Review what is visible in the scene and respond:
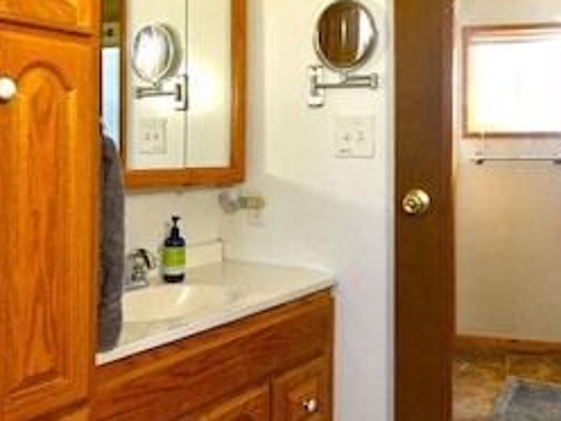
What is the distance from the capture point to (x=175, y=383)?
1.45m

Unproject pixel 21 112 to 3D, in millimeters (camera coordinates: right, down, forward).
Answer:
(-419, -168, 996)

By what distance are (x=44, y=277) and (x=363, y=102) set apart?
1161 mm

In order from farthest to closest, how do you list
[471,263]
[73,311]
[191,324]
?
[471,263] > [191,324] > [73,311]

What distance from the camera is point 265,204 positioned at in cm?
214

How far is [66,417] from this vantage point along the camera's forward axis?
1128 millimetres

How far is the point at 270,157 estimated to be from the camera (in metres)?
2.12

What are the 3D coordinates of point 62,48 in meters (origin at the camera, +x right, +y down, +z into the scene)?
(-0.38, -0.29, 1.05)

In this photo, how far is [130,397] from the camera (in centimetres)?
134

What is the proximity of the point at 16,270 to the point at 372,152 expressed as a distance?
46.0 inches

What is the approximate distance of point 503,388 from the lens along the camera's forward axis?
171 centimetres

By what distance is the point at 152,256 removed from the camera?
198 centimetres

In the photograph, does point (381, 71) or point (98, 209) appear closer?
point (98, 209)

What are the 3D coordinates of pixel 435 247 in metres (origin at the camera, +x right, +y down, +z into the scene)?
(0.47, 0.10, 1.74)

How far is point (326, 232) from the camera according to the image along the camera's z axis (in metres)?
2.01

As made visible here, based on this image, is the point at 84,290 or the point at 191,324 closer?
the point at 84,290

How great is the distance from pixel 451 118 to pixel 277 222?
0.74 metres

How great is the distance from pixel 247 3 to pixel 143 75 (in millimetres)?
532

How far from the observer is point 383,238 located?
189 cm

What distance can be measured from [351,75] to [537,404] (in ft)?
3.65

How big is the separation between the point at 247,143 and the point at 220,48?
0.36 metres

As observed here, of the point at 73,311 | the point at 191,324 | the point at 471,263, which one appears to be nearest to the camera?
the point at 73,311

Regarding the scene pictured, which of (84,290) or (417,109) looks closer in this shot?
(84,290)
